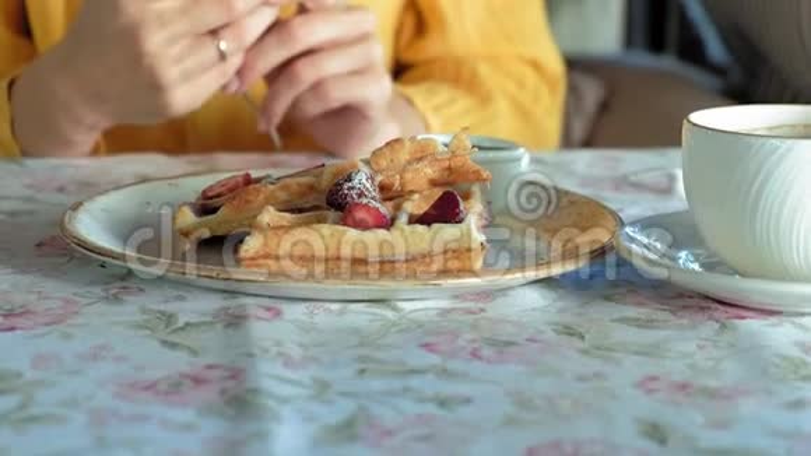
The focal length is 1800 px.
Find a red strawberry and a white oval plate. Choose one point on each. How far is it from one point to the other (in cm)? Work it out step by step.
Red strawberry: at (443, 210), depth: about 85.2 cm
White oval plate: at (158, 249), depth: about 88.6 cm
Gap across the image: about 14.1 cm
Depth gap = 88.6 - 85.2 = 3.4 cm
Straight-line distance = sqrt(gap across the image^2 + depth gap^2) = sqrt(14.1^2 + 3.4^2) = 14.5 cm
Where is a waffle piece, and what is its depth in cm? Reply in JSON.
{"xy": [367, 246], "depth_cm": 81.9}
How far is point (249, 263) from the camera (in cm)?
82.6
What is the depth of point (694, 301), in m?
0.825
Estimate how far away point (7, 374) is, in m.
0.723
